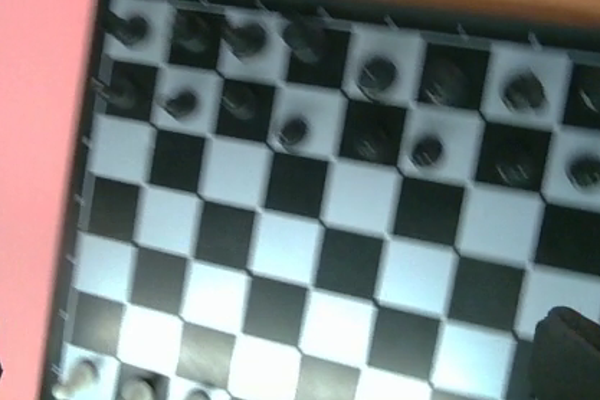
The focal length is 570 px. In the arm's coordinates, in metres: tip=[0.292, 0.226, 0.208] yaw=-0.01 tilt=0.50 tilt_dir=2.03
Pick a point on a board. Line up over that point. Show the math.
Board: pixel (360, 241)
Going straight down, the gripper lands at: (357, 199)
Offset right in the picture ≈ 0.001 m
Offset up in the picture ≈ -0.020 m
Picture right, in the arm's axes = (cos(yaw), sin(yaw)) = (cos(-0.01), sin(-0.01)) = (1.000, -0.010)
Picture up, in the arm's axes = (-sin(yaw), cos(yaw)) = (0.010, 1.000)
Move = offset right · picture right + offset up · picture up = 0.001 · (1.000, -0.010) + (-0.020) · (0.010, 1.000) = (0.001, -0.020) m
New position = tip + move = (0.292, 0.226) + (0.001, -0.020) = (0.293, 0.206) m
Distance to move = √(0.001² + (-0.020)²) = 0.02002 m
Lined up to begin with (within 0.02 m)? 0.02002 ≥ 0.02, so no
